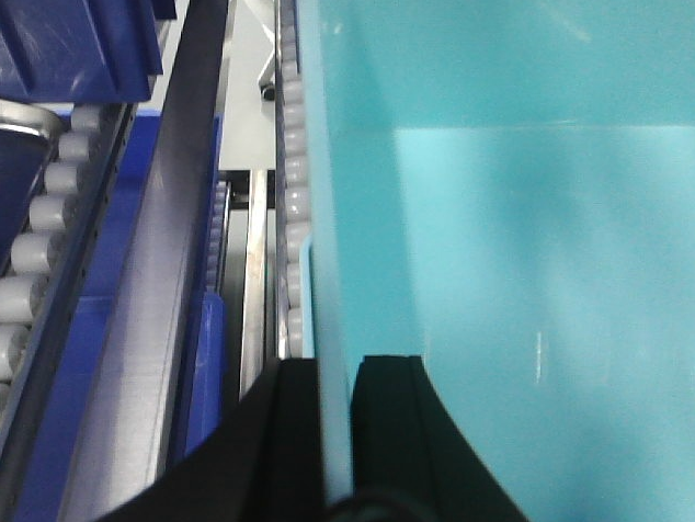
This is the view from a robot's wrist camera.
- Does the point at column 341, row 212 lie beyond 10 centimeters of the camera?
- Yes.
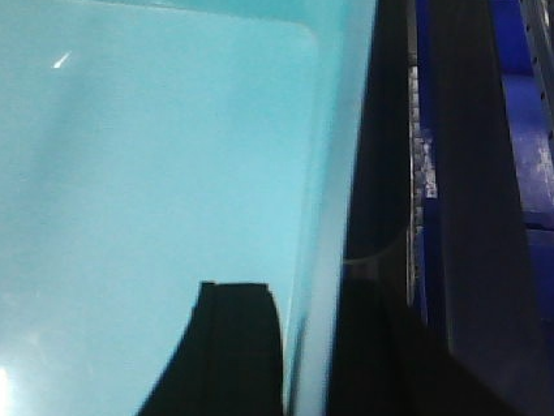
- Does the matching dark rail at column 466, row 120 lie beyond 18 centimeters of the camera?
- Yes.
